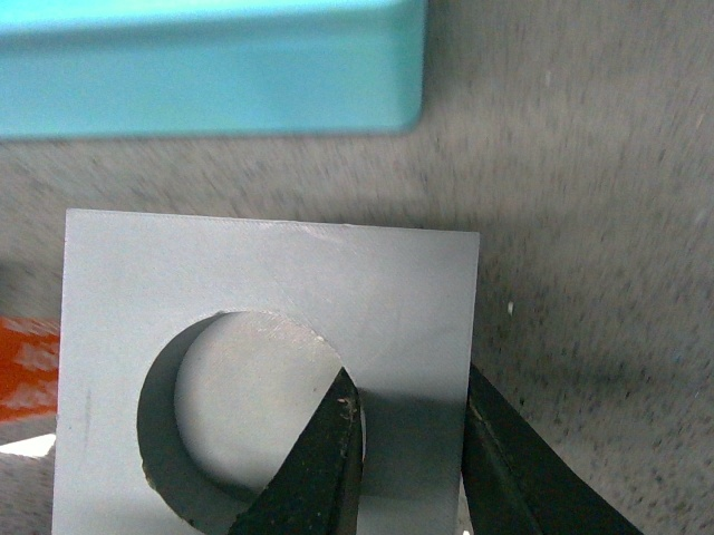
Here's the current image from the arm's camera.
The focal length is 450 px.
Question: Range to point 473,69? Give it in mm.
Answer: 236 mm

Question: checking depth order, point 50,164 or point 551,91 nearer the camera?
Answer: point 551,91

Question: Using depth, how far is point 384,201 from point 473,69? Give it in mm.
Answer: 86 mm

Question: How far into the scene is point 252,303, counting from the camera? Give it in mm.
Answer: 89 mm

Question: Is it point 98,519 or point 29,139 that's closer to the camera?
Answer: point 98,519

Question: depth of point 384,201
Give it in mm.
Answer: 231 mm

